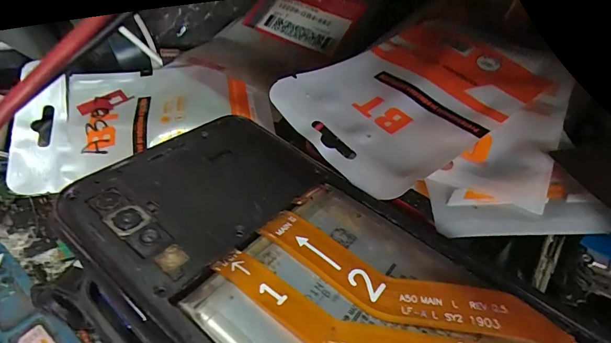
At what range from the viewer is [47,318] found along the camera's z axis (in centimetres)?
14.3

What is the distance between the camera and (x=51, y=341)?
0.138m

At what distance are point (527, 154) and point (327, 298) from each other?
0.101 metres

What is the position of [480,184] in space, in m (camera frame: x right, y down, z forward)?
(0.064, 0.005, 0.136)

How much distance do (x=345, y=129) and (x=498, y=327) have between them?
0.084 meters

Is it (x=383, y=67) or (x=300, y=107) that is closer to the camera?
(x=300, y=107)

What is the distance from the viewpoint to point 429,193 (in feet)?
0.447

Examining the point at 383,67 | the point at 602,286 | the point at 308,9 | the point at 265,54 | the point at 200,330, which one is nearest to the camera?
the point at 200,330

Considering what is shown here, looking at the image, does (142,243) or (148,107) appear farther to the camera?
(148,107)

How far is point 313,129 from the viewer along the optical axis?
0.474ft

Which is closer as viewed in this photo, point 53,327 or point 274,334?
point 274,334

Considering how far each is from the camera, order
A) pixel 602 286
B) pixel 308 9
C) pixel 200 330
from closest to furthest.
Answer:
pixel 200 330 < pixel 602 286 < pixel 308 9

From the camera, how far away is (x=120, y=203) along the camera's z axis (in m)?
0.102

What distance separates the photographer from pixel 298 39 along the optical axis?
0.242 metres

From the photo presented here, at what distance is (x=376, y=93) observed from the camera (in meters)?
0.167

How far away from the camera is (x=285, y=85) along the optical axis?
0.156 metres

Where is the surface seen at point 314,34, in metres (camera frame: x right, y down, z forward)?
(0.006, -0.089, 0.245)

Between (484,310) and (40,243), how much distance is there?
0.609ft

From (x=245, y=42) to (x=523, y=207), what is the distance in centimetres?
18.2

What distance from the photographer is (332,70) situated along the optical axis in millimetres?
171

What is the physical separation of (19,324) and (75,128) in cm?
9.2

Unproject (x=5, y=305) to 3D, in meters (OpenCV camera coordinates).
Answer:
(-0.119, 0.053, 0.149)

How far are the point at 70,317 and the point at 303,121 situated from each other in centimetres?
11.7
